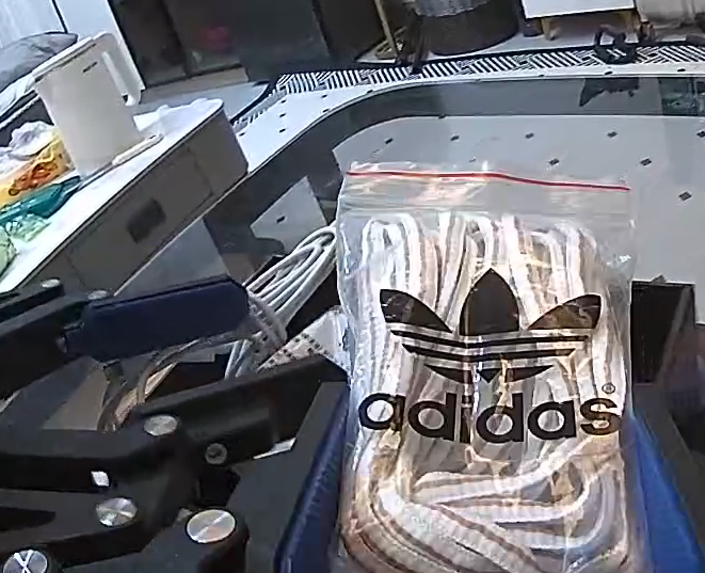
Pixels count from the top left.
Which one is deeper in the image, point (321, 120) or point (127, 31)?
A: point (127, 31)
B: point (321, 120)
A
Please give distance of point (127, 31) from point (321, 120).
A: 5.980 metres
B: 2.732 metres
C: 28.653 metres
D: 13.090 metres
B
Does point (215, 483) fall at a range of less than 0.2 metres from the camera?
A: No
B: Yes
B
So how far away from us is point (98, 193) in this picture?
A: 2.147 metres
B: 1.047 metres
B
